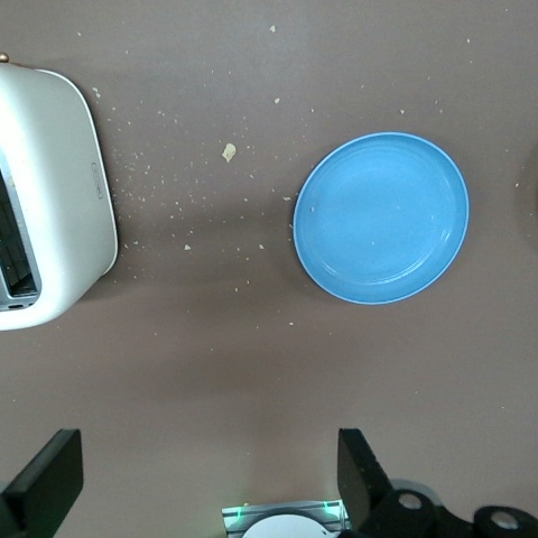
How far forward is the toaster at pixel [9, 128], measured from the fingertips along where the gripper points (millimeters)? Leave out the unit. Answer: 177
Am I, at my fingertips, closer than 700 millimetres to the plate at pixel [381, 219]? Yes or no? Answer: yes
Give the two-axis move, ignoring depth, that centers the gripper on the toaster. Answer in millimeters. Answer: 165 left, then 158 up
